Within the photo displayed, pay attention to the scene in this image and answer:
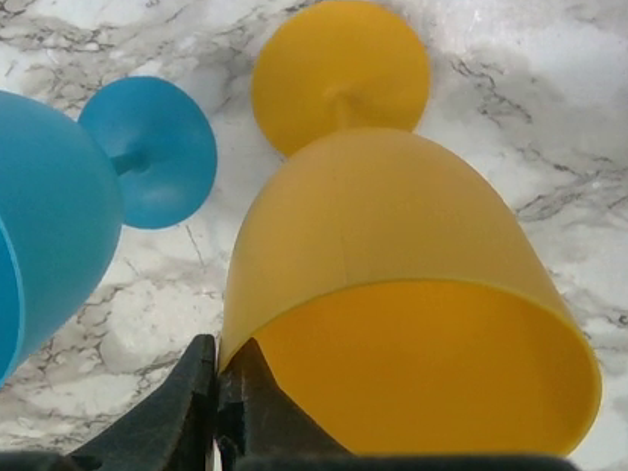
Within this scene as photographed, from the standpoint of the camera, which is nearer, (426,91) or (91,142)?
(91,142)

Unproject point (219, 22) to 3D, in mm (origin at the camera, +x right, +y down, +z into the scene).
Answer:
(-43, -95, 270)

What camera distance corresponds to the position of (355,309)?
18.2 centimetres

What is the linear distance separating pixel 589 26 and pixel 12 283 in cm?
24.2

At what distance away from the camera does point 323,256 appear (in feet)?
0.382

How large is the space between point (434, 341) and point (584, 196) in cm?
13.6

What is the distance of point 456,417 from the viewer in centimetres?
16.1

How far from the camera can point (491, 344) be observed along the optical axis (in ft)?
0.541

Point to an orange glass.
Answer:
[400,284]

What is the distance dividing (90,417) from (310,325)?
0.224m

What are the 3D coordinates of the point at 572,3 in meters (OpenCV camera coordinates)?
(0.102, -0.092, 0.253)

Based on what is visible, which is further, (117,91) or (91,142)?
(117,91)

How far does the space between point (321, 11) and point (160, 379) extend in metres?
0.207

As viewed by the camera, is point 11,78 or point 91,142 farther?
point 11,78

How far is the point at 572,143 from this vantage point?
0.268 m

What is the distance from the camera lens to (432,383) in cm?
16.9

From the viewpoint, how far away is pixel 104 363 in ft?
1.076

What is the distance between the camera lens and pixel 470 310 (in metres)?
0.172
